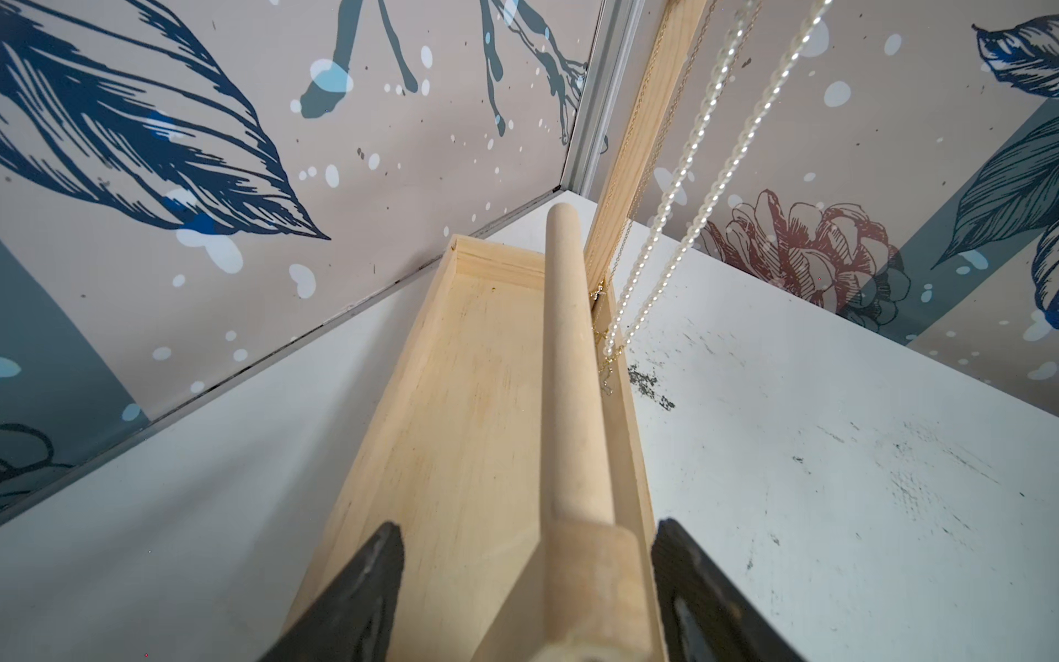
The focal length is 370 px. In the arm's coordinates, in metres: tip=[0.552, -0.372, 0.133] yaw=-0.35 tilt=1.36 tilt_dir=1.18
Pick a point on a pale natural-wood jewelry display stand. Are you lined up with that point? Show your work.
Pale natural-wood jewelry display stand: pixel (476, 411)
Going straight down, the gripper lands at: (527, 534)
Gap right in the image ≈ -0.016 m
Gap up in the image ≈ 0.120 m
Image right, in the arm's axes = (cos(yaw), sin(yaw)) = (cos(-0.35), sin(-0.35)) = (0.939, -0.343)
Image up, in the arm's axes = (-sin(yaw), cos(yaw)) = (0.343, 0.939)
Move = gap right · image right + gap up · image up = -0.016 · (0.939, -0.343) + 0.120 · (0.343, 0.939) = (0.026, 0.118) m
New position = tip + move = (0.552, -0.372) + (0.026, 0.118) = (0.578, -0.254) m
Length of the move = √(0.026² + 0.118²) = 0.121 m
Lined up (within 0.02 m)? 0.121 ≥ 0.02, so no
